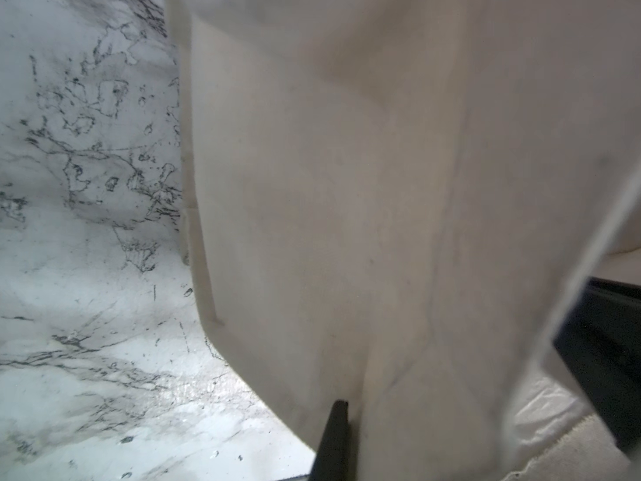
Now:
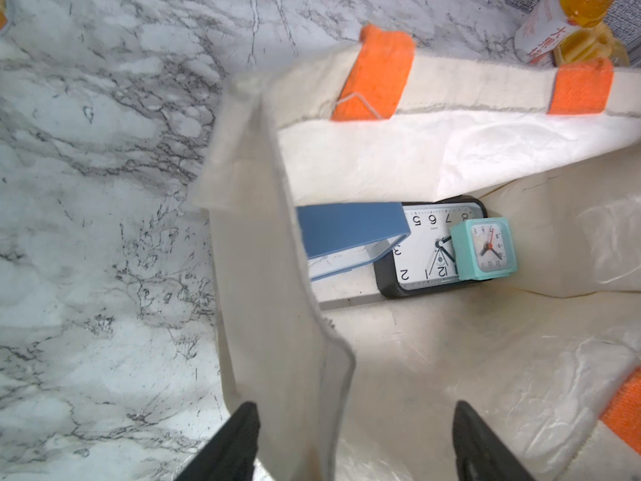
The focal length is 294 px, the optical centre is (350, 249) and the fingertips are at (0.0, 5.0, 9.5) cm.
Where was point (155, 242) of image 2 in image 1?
[90, 96]
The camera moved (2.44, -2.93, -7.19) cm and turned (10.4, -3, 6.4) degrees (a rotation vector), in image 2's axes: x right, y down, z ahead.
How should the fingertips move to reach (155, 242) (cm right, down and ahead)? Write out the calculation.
In image 1: (90, 96)
Lens distortion: small, but non-square pixels can throw off triangulation
Depth: about 27.3 cm
Right of the camera = (x - centre x) * depth / focal length = (155 - 350) * 27.3 / 294 = -18.1 cm
Down from the camera = (y - centre y) * depth / focal length = (242 - 249) * 27.3 / 294 = -0.7 cm
From the fingertips = (right, down, depth) - fingertips = (-18.1, -0.7, 27.3) - (0.0, 5.0, 9.5) = (-18.1, -5.7, 17.8) cm
Is that point where the fingertips would close? no
